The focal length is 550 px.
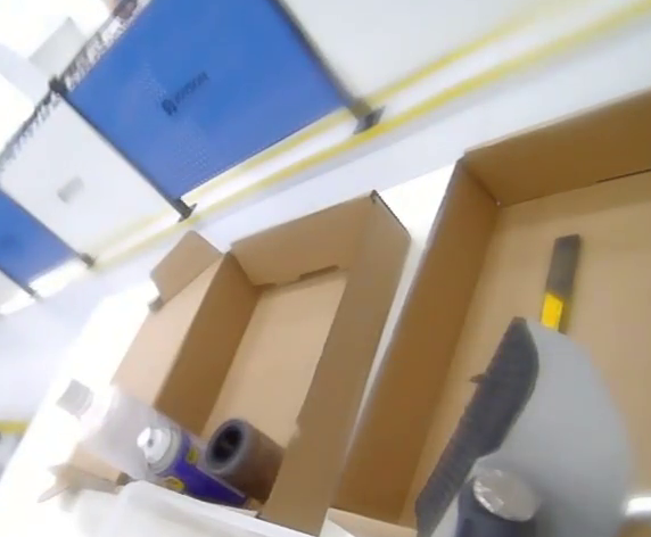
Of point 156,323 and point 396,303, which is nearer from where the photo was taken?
point 396,303

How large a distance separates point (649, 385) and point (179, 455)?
1.053 feet

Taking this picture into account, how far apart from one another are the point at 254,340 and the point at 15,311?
16.797ft

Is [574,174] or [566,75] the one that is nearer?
[574,174]

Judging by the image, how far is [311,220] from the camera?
23.11 inches

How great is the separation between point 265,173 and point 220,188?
0.476 meters

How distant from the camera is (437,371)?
42.9 cm

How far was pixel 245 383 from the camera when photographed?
586 mm

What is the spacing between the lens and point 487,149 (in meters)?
0.485

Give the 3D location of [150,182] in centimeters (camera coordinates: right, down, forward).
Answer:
(-119.0, -58.5, 368.1)

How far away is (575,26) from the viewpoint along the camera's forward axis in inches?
86.85

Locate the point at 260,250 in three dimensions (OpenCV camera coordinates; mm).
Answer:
(-78, -19, 643)

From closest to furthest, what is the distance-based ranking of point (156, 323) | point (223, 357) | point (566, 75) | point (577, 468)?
point (577, 468) → point (223, 357) → point (156, 323) → point (566, 75)

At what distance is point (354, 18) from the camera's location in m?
2.513

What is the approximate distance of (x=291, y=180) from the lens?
2927 mm

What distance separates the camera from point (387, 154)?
2.450 metres

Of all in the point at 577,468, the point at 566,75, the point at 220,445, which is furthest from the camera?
the point at 566,75

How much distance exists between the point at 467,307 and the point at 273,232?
0.780ft

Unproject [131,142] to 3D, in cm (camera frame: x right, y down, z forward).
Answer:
(-124.0, -80.7, 345.7)

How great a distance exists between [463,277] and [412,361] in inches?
3.82

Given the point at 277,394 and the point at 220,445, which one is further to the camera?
the point at 277,394

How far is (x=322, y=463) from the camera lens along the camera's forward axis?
0.420 metres

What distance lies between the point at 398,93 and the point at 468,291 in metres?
2.433
